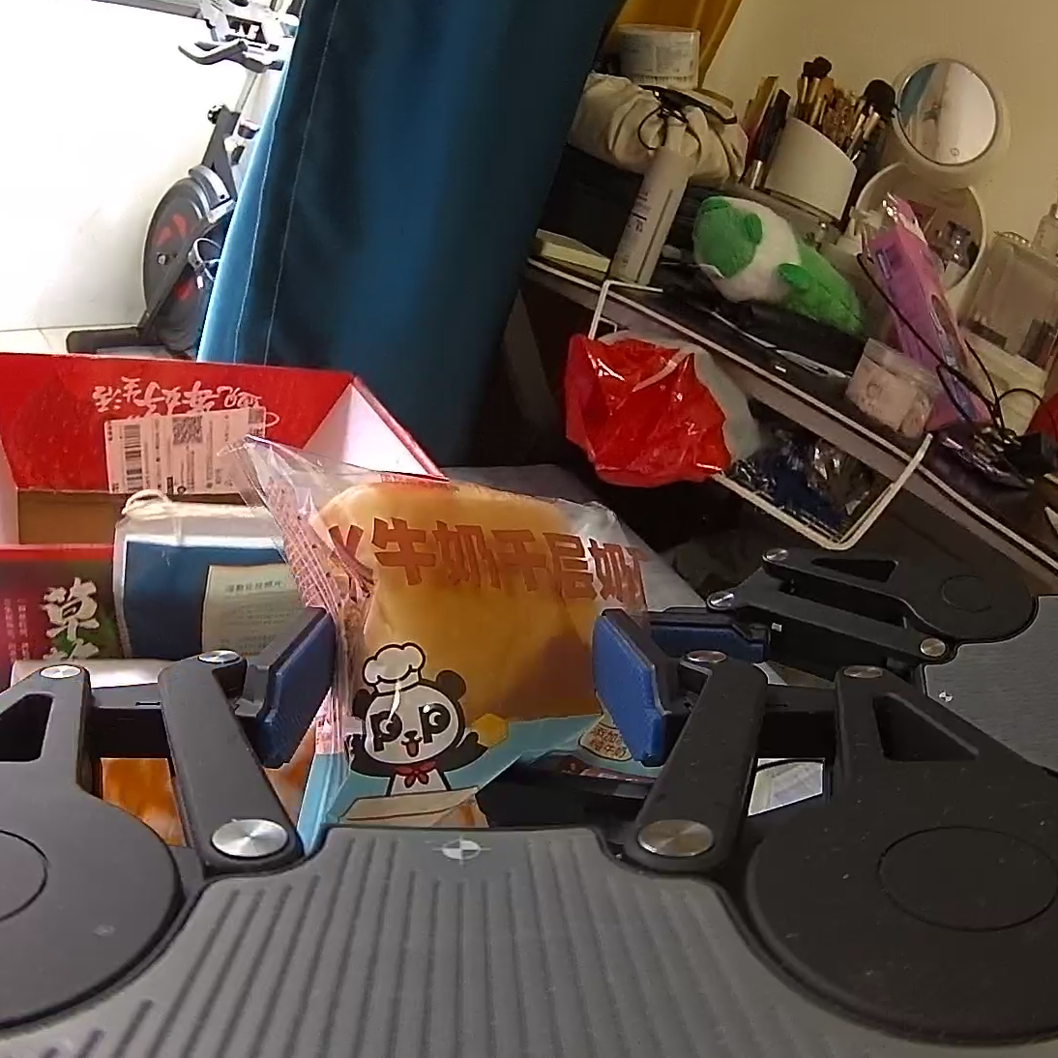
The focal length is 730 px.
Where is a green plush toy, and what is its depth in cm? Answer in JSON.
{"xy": [751, 252], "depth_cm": 68.1}
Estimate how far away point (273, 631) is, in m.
0.348
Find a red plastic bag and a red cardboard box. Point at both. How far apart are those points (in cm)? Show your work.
Red plastic bag: at (644, 418), depth ≈ 62.8 cm
Red cardboard box: at (20, 558), depth ≈ 28.2 cm
Gap across the image ≈ 36.9 cm
Depth gap = 62.8 - 28.2 = 34.6 cm
Total distance = √(gap across the image² + depth gap²) = √(36.9² + 34.6²) = 50.6 cm
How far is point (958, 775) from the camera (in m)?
0.059
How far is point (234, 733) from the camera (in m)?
0.080
